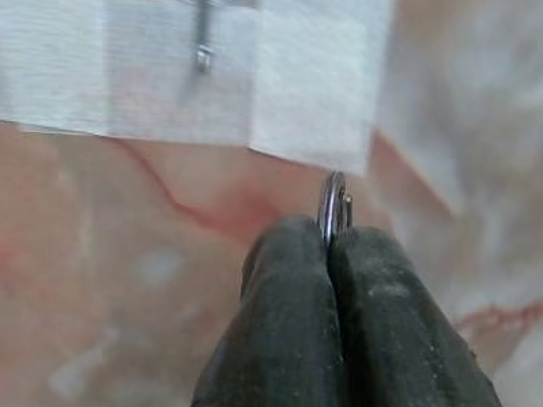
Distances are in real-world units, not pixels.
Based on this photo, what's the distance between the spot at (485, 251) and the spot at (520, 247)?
~1.4 cm

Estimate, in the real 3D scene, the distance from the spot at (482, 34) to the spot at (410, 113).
~2.8 cm

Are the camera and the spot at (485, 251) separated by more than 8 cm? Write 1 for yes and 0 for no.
1

